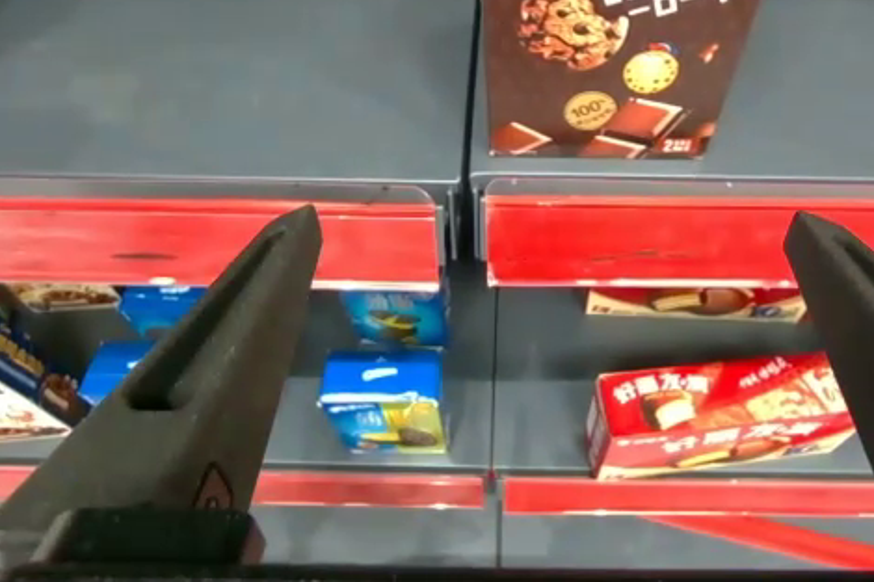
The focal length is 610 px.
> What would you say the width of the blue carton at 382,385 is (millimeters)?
I'd put it at 96 mm.
